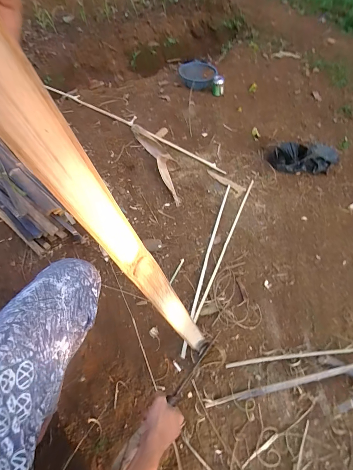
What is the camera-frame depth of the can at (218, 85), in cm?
153.2
